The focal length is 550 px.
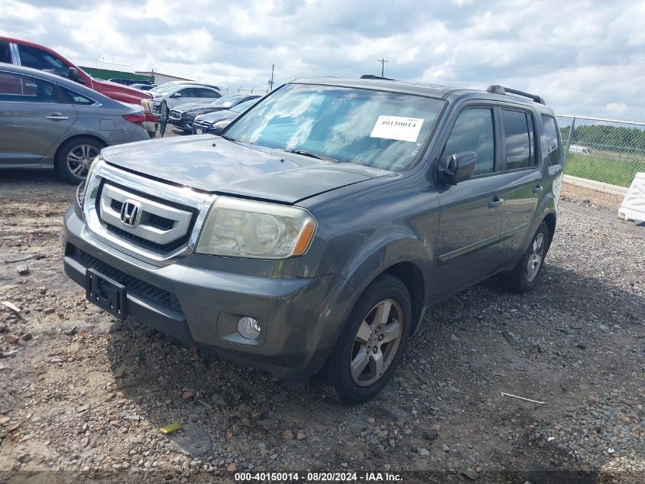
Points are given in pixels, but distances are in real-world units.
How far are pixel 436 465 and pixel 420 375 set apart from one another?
91 cm

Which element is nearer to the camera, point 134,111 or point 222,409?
point 222,409

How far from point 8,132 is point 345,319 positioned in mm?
6130

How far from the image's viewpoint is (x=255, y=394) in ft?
10.5

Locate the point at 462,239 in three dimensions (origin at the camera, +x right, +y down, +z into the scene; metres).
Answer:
(0.99, -0.02, 3.85)

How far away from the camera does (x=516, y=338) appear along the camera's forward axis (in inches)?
180

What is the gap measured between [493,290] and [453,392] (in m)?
2.28

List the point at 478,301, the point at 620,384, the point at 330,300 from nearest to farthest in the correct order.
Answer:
the point at 330,300 → the point at 620,384 → the point at 478,301

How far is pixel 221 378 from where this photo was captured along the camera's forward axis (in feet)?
10.8

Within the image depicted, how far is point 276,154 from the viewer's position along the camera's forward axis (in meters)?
3.60

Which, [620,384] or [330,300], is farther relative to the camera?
[620,384]

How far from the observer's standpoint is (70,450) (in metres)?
2.58

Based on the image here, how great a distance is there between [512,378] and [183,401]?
2283 millimetres

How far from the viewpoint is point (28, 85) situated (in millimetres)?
7255

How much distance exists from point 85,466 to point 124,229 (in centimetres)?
117

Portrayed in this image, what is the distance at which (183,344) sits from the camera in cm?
358

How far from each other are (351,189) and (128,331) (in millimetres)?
1854

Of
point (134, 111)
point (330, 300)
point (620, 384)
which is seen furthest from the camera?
point (134, 111)

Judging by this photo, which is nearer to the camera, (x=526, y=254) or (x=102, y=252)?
(x=102, y=252)

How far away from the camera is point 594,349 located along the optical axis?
4.54 metres

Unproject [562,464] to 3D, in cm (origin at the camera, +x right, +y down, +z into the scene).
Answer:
(132, 122, 301)

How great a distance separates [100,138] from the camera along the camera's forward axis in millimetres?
7588

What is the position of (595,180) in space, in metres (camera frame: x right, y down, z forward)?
(7.13, -1.61, 14.29)
